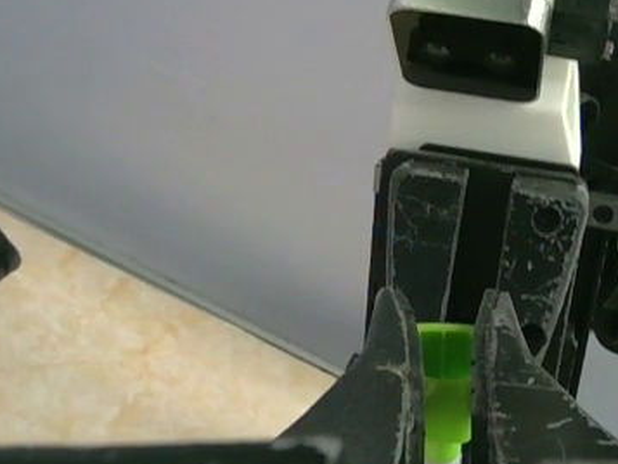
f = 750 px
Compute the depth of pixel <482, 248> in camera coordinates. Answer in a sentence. Pixel <482, 248> sits about 8.2 in away.
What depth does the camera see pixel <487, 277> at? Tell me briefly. About 8.2 in from the camera.
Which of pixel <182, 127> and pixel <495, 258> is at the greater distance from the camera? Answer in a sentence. Pixel <182, 127> is farther.
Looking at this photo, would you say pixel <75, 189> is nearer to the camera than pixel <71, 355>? no
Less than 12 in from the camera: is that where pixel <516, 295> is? yes
